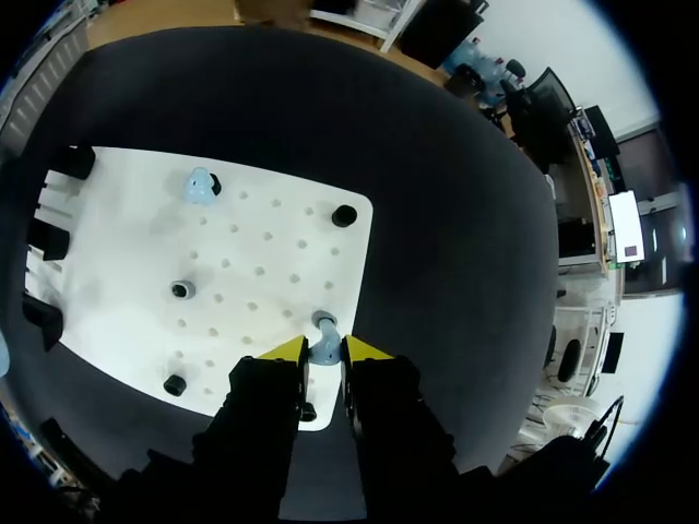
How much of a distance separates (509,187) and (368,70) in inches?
8.20

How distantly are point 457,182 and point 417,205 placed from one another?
58mm

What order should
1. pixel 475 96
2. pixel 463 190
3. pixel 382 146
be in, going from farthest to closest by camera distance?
pixel 475 96
pixel 463 190
pixel 382 146

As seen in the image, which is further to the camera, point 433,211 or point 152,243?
point 433,211

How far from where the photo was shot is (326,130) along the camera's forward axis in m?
0.150

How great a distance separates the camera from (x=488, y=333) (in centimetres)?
17.9

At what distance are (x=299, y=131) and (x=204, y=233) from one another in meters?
0.093

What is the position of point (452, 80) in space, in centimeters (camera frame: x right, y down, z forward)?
(87.6, -129.9, 117.7)

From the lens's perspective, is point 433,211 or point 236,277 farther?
point 433,211

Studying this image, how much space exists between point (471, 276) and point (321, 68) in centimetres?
22.8

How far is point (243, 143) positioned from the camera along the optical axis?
0.436ft

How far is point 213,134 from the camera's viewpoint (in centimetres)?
12.7

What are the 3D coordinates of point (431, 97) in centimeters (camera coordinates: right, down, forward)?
(10.5, -17.0, 19.0)

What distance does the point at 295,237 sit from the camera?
0.131 metres

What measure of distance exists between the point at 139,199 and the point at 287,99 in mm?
128

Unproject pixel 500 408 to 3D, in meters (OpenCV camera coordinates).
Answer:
(0.211, 0.195, 0.186)

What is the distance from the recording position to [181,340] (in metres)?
0.107

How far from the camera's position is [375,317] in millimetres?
146

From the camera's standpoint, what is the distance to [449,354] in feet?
0.534

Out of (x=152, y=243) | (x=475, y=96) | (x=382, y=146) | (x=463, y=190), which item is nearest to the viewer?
(x=152, y=243)

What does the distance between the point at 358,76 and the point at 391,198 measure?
0.411 ft

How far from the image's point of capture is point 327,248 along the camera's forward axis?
0.136 m

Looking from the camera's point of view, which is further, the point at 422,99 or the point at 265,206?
the point at 422,99
